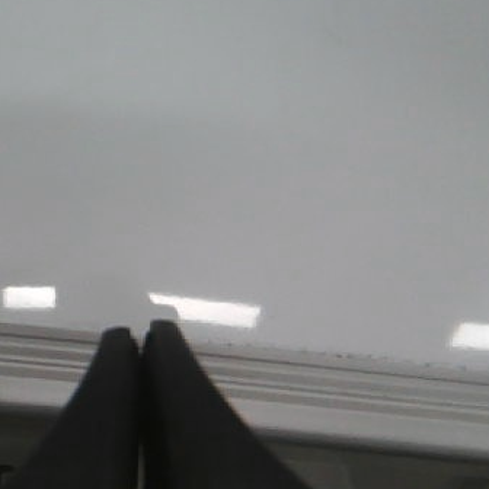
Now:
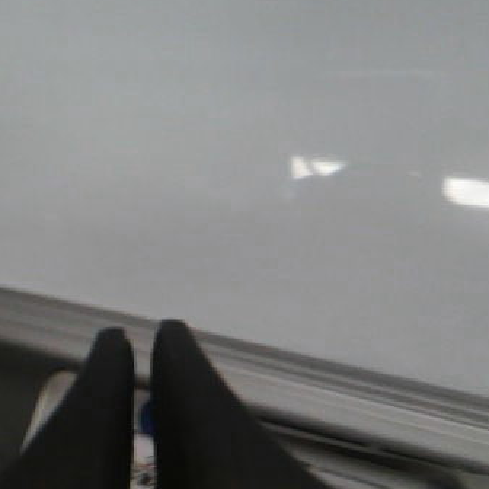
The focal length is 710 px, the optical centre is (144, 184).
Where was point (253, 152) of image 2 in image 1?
out of view
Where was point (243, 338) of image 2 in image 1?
out of view
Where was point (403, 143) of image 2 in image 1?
out of view
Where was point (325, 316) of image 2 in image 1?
out of view
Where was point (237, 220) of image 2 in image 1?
out of view
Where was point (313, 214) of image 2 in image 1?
out of view
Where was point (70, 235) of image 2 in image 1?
out of view
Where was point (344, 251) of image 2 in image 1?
out of view
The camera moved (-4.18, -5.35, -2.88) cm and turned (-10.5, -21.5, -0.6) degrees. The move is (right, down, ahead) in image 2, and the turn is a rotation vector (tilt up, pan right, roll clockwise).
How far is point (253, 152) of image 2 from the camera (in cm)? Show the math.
Same point in image 1: out of view, so can't triangulate
Estimated depth: about 21.2 cm
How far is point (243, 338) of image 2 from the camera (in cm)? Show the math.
Same point in image 1: out of view, so can't triangulate
Estimated depth: about 22.0 cm
